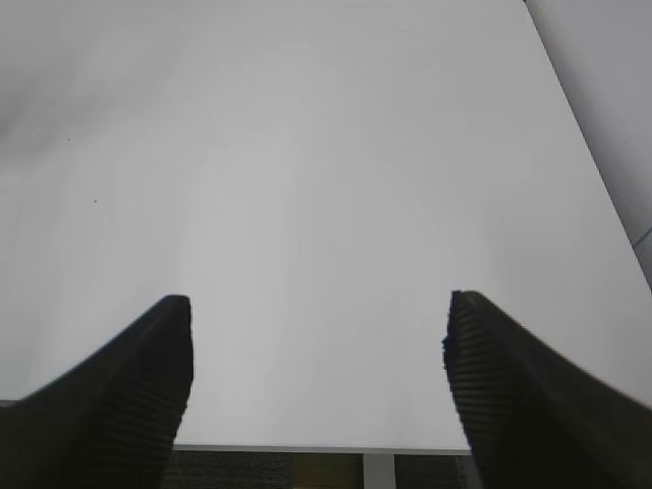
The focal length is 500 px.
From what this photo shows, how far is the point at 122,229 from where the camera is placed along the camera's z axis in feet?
1.325

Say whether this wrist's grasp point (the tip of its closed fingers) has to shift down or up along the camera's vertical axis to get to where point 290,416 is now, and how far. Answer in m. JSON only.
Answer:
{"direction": "down", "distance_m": 0.101}

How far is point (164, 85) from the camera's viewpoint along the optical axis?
0.512 meters

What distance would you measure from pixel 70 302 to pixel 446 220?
0.307m

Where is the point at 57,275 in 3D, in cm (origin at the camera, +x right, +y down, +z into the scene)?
(-20.1, 3.7, 37.4)

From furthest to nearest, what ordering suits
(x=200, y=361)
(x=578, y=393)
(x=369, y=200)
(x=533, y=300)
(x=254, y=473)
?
(x=254, y=473), (x=369, y=200), (x=533, y=300), (x=200, y=361), (x=578, y=393)

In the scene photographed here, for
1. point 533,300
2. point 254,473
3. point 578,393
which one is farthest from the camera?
point 254,473

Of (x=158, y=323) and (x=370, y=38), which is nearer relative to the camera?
(x=158, y=323)

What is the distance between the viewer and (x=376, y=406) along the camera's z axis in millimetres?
341

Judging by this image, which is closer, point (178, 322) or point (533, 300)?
point (178, 322)

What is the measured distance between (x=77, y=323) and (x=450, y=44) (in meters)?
0.507

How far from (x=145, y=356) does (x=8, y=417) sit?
2.3 centimetres

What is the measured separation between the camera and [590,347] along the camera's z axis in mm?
379

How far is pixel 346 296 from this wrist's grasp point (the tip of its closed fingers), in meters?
0.270

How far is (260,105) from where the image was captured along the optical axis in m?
0.510

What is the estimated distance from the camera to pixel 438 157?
49.1 cm

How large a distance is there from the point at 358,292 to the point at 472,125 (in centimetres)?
24.1

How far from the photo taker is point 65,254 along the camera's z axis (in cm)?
38.5

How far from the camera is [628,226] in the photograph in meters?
0.498

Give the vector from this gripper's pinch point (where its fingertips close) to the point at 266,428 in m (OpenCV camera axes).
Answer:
(-0.039, 0.106, 0.205)

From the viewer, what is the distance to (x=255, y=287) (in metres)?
0.386

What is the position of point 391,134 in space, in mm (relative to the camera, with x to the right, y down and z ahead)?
(64, -92, 505)

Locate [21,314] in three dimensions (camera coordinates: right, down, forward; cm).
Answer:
(-21.5, 6.2, 35.3)

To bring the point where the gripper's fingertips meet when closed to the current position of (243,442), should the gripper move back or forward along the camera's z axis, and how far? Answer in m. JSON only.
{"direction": "forward", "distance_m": 0.199}

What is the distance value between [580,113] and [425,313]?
34.8 centimetres

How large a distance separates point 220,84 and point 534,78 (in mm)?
358
